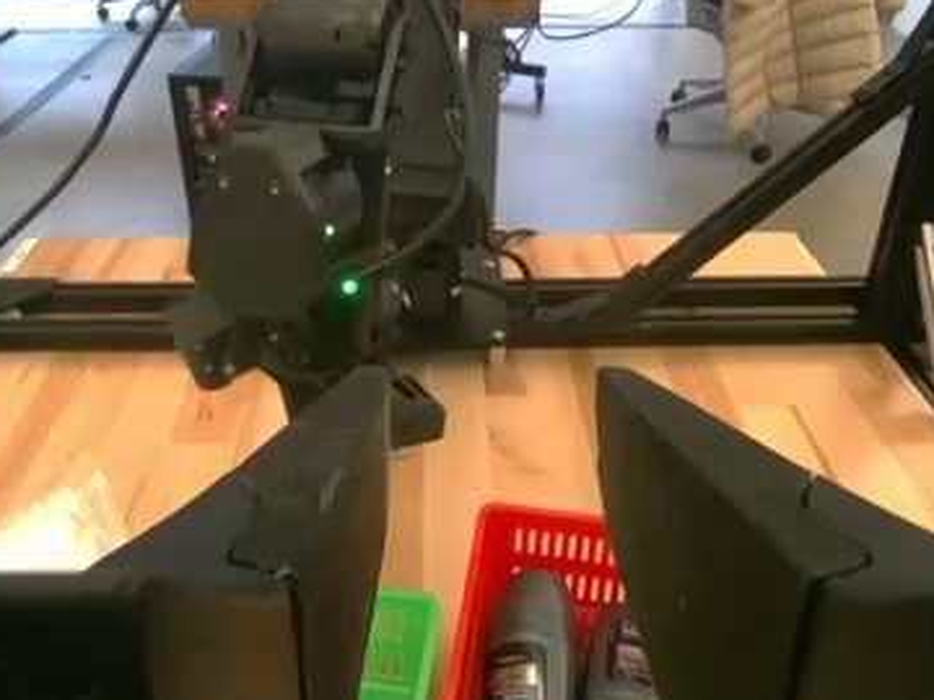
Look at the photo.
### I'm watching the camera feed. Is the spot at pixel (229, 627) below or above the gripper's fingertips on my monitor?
Below.

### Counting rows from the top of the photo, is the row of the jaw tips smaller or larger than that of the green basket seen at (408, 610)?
Smaller.

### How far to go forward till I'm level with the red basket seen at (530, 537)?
27.2 centimetres.

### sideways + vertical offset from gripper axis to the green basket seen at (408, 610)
Left by 2.0 centimetres, down by 23.7 centimetres.

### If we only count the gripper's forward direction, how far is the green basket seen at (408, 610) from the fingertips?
21.9 centimetres.

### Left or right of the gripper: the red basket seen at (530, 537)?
Right.

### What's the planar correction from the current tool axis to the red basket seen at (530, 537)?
Right by 4.3 centimetres, down by 23.7 centimetres.

